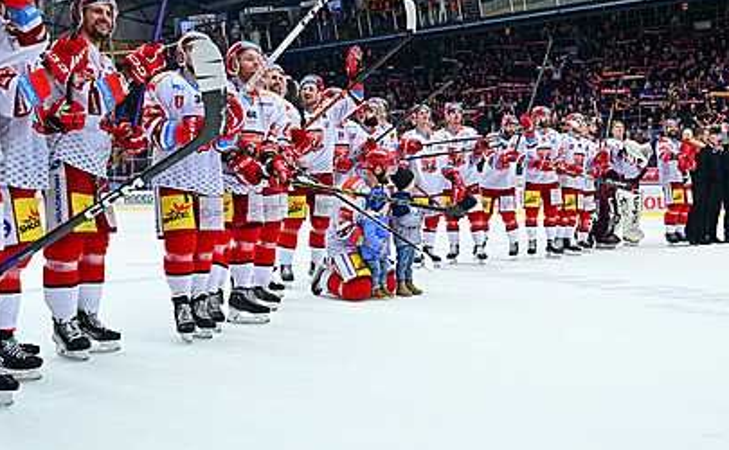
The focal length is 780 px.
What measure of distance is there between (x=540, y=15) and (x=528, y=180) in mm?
13870

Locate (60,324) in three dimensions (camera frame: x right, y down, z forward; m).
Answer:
(-1.29, 0.42, 3.37)

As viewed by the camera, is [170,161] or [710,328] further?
[710,328]

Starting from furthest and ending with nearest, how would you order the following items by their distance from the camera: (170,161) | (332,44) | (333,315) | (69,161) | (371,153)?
1. (332,44)
2. (371,153)
3. (333,315)
4. (69,161)
5. (170,161)

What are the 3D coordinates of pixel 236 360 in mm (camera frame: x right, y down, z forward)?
(-526, 559, 3267)

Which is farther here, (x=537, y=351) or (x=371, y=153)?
(x=371, y=153)

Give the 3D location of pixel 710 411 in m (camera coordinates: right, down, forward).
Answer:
(1.05, 0.56, 2.36)

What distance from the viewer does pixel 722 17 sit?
67.4 ft

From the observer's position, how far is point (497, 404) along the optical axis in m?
2.50

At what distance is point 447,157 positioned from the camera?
827 centimetres

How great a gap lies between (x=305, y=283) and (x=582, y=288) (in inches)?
83.7

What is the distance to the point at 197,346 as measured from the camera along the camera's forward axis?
3609mm

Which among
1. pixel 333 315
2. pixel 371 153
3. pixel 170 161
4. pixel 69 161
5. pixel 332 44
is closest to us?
pixel 170 161

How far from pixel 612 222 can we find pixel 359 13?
17018 mm

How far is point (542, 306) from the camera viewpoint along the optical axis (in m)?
4.62

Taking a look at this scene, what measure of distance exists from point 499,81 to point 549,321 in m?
19.9

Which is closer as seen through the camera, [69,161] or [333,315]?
[69,161]

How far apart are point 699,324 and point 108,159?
2.96 metres

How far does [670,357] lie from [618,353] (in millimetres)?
204

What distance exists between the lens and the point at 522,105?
21.8 m

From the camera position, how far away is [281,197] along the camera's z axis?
4.72 meters

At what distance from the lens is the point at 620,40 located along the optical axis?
864 inches

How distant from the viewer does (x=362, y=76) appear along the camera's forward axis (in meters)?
5.58
